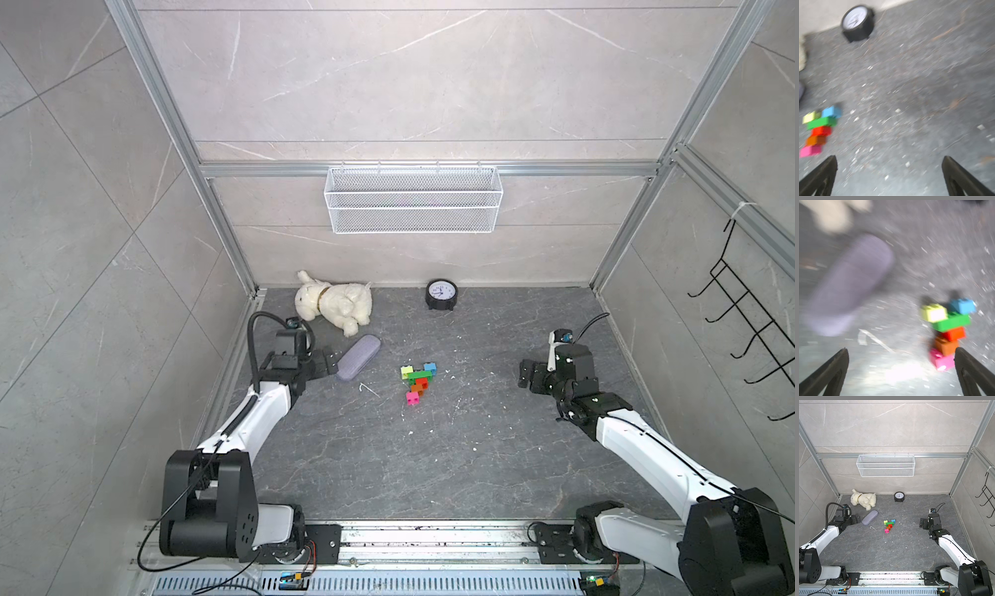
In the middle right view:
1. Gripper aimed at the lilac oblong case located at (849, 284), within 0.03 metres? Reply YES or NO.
NO.
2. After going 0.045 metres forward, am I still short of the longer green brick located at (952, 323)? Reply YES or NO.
YES.
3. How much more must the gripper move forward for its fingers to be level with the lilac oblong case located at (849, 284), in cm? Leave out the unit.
8.1
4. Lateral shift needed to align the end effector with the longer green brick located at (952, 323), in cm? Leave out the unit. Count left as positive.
-9.1
